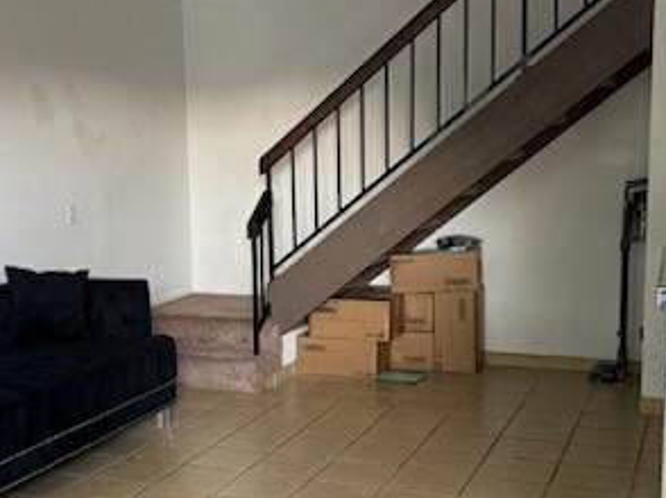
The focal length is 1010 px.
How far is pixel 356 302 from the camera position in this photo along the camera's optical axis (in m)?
6.44

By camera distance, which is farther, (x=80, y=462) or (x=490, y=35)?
(x=490, y=35)

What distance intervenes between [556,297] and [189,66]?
304 centimetres

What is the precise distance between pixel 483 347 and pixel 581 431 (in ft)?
5.29

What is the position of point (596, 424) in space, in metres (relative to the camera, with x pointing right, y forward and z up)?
(1.33, 5.32, -0.91)

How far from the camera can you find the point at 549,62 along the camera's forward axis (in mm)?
5535

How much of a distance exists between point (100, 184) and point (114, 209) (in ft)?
0.72

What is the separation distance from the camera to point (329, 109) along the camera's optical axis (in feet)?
20.2

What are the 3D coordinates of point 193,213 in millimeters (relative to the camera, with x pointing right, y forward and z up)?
(-1031, 7390, 259)

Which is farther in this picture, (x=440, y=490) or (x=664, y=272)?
(x=440, y=490)

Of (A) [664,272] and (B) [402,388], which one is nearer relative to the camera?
(A) [664,272]

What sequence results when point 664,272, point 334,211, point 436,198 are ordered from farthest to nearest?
1. point 334,211
2. point 436,198
3. point 664,272

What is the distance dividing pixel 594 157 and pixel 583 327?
1.06 meters

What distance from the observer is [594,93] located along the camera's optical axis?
557 cm

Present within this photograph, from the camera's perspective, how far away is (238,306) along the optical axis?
6.75 m

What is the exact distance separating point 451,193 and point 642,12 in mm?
1310

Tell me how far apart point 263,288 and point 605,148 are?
7.41ft

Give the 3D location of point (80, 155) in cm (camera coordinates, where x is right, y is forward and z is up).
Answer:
(-153, 600, 57)

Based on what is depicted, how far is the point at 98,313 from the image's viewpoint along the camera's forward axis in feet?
17.1

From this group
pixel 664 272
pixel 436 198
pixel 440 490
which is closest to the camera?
pixel 664 272

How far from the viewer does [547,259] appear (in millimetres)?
6614

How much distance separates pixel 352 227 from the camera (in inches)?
242

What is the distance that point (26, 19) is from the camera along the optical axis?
18.1ft
